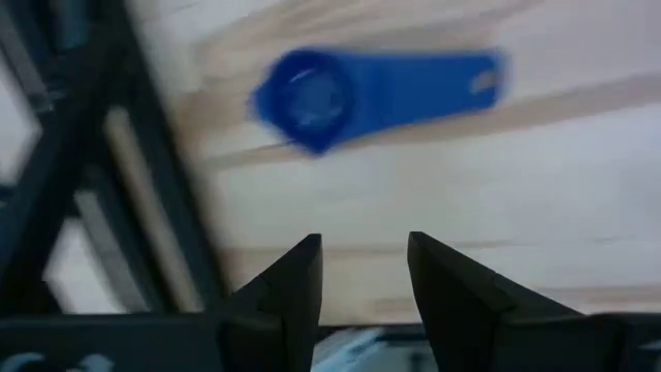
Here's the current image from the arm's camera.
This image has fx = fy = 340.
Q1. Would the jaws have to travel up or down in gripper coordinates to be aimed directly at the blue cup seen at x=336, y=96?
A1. Up.

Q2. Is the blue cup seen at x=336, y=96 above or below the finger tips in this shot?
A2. Above.

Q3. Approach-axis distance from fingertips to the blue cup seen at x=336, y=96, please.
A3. Approximately 4.9 in.

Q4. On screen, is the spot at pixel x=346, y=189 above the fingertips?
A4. Yes.

